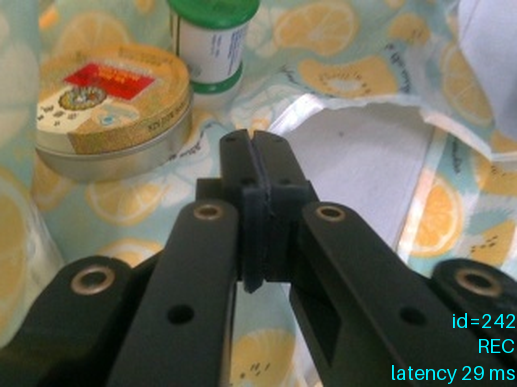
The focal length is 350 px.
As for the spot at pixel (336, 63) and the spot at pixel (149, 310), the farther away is the spot at pixel (336, 63).
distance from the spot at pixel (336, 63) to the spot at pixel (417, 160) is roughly 7.3 centimeters
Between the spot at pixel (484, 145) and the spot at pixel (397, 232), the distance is 7.2 centimeters.
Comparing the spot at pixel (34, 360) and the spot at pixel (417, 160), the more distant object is the spot at pixel (417, 160).
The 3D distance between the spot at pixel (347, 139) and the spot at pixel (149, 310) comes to 16.7 centimeters.
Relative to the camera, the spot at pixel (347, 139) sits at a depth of 19.7 centimeters.
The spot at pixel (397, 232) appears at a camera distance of 18.4 centimeters.
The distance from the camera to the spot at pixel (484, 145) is 20.2 centimeters.
